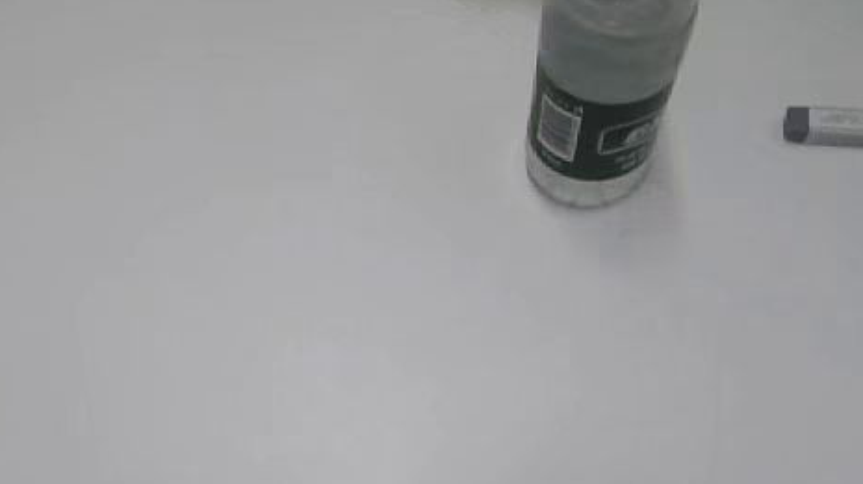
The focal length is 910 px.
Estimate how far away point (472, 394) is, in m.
0.400
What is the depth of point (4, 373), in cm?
41.8
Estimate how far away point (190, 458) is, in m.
0.396
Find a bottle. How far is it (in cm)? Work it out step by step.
Position in the image: (617, 26)
Edge pixels: (537, 71), (670, 88)
Apparent span = √((670 − 537)² + (88 − 71)²) = 134 px
Physical span ≈ 5.3 cm
Distance = focal length × physical span / apparent span = 910 × 5.3 / 134 = 36.0 cm
